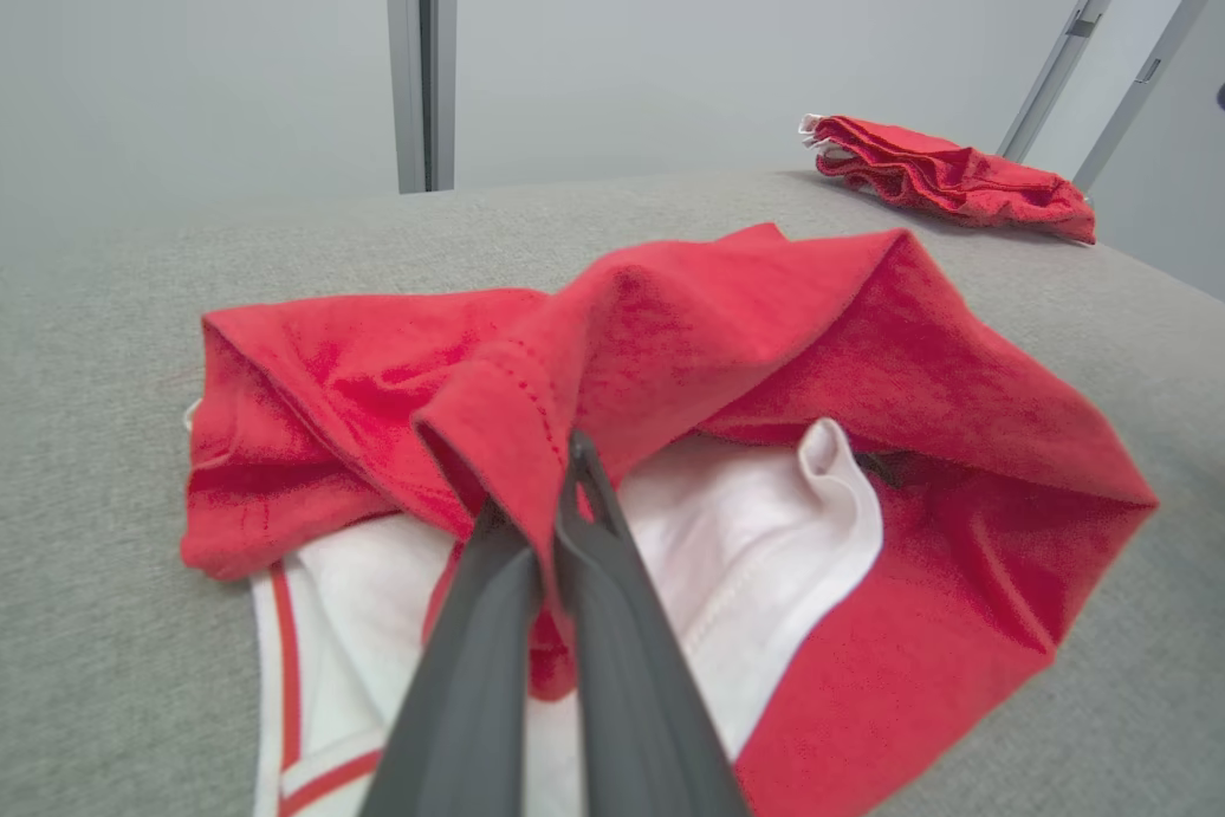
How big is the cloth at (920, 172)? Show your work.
True size ≈ 21.3 cm
Edge pixels: (804, 138), (1093, 223)
Apparent size = √((1093 − 804)² + (223 − 138)²) = 301 px
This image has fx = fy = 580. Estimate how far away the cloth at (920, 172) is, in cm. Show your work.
Distance from the camera = focal length × true size ÷ apparent size = 580 × 21.3 ÷ 301 = 41.0 cm
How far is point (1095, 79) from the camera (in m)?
0.910
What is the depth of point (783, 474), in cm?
15.1
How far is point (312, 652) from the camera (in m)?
0.127
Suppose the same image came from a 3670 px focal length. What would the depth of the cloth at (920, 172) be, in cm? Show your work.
Distance from the camera = focal length × true size ÷ apparent size = 3670 × 21.3 ÷ 301 = 259.7 cm
